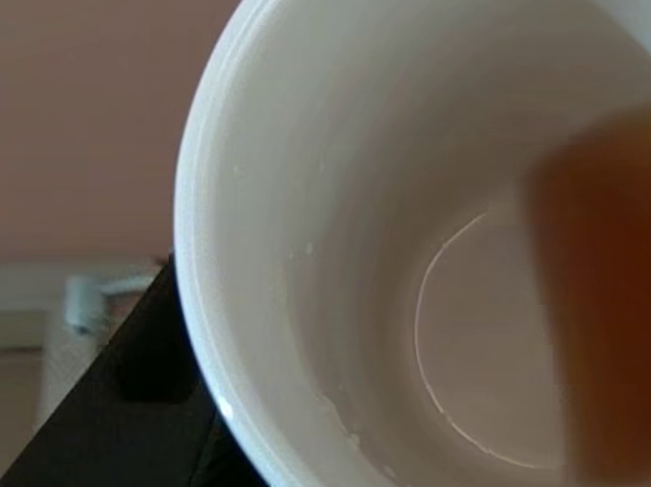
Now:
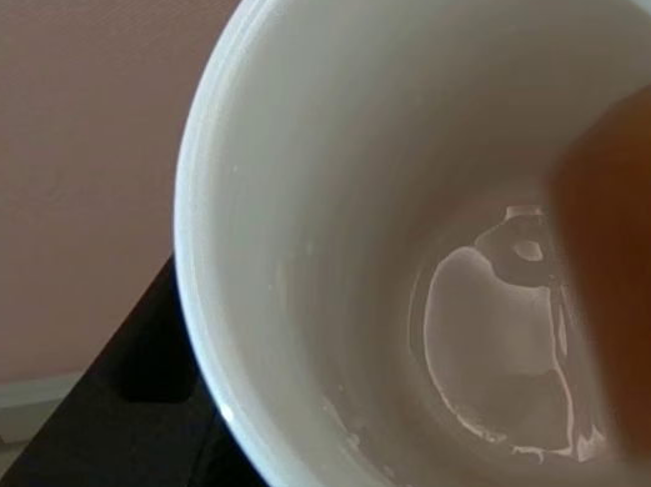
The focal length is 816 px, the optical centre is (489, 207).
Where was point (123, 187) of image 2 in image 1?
[42, 82]
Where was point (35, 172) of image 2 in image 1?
out of view
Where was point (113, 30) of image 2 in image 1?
out of view
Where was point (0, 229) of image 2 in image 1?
out of view
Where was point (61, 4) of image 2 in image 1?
out of view
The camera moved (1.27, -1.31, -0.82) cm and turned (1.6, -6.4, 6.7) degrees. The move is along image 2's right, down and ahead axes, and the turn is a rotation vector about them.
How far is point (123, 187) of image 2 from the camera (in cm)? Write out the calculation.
In image 1: (42, 82)
Lens distortion: small
With the camera's turn undone = (42, 82) rotated by (-1.6, 6.4, -6.7) degrees = (146, 156)
Disparity in y = 156 − 187 = -31 px
Pixels from centre = 156 − 207 = -51 px
Depth = (focal length × move down − pixels from centre × move ahead) / disparity = (816 × (-1.31) − (-51) × (-0.82)) / (-31) = (-1068.96 − 41.82) / (-31) = -1110.78 / (-31) = 35.8 cm
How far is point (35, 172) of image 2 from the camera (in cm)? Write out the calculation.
In image 1: out of view, so can't triangulate
Depth by eye ≈ 33.1 cm
